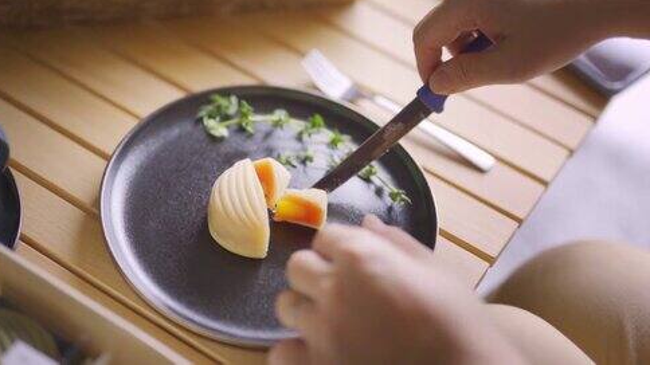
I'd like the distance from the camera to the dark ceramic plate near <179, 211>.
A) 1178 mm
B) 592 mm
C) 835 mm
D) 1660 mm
C) 835 mm

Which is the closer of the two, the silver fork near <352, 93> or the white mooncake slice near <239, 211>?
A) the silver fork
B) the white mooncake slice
B) the white mooncake slice

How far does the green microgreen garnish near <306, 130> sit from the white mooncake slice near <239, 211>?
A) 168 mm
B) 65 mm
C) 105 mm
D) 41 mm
C) 105 mm

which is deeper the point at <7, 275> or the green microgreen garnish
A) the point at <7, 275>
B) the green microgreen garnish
B) the green microgreen garnish

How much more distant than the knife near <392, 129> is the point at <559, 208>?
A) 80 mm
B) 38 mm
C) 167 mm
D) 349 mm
D) 349 mm

